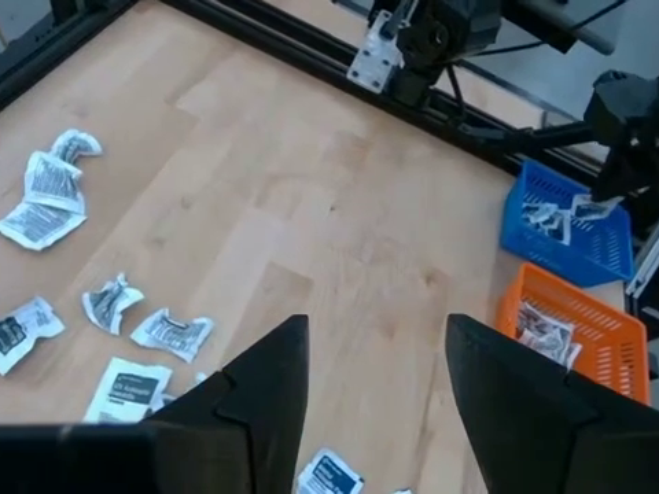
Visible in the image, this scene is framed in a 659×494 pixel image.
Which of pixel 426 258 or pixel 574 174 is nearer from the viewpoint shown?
pixel 426 258

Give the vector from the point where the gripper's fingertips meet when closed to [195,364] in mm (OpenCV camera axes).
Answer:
(-121, 77, 257)

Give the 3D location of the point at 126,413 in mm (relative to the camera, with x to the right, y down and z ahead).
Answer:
(-151, 125, 330)

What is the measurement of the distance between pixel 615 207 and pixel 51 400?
63.4 centimetres

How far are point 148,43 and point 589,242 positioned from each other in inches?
23.52

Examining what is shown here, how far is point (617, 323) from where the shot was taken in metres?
0.463

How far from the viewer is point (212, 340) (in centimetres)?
38.0

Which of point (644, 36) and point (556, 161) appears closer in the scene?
point (556, 161)

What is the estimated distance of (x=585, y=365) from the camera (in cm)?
47.0

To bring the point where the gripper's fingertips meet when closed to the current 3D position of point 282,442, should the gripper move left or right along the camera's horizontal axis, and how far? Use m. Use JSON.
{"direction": "left", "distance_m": 0.020}

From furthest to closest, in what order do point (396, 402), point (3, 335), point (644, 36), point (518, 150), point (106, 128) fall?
point (644, 36)
point (518, 150)
point (106, 128)
point (396, 402)
point (3, 335)

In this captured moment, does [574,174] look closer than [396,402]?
No

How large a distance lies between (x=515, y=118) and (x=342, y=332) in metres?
0.462

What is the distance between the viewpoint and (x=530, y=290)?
1.538 feet

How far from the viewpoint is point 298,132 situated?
1.748 ft

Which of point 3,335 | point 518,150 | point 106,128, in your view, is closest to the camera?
point 3,335

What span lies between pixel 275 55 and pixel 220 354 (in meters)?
0.403

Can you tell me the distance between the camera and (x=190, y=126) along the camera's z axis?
49.0 cm

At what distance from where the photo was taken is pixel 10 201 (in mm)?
389

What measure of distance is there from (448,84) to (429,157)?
142mm

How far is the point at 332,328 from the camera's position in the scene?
1.374ft

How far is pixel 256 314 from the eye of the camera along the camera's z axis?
0.404 m

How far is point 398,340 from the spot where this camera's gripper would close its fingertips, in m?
0.335

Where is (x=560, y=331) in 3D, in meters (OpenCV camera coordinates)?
(0.242, 0.088, 0.459)

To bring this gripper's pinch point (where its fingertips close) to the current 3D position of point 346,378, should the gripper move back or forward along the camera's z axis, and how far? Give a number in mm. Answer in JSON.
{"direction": "forward", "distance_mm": 289}

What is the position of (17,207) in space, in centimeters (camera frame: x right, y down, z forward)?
(-27.1, -3.4, 38.5)

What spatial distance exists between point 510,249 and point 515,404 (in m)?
0.494
